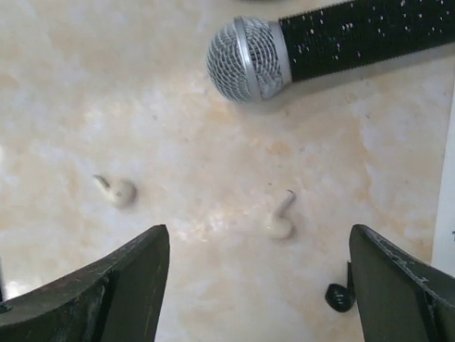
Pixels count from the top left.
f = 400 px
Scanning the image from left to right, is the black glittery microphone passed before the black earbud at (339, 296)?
yes
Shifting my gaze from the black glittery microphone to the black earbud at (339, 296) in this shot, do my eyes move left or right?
right
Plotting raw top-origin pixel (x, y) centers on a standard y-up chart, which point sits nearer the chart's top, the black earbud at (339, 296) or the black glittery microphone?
the black earbud
